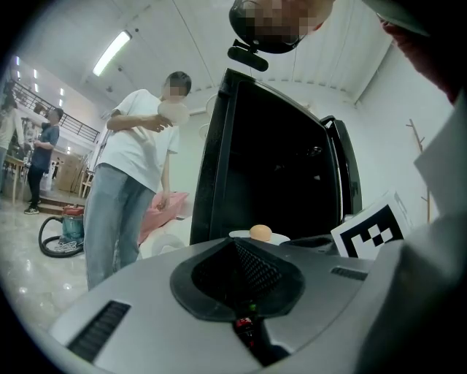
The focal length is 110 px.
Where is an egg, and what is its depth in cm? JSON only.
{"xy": [261, 233], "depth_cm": 23.0}
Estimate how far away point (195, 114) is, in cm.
201.0
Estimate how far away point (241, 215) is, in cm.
42.7
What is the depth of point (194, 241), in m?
0.12
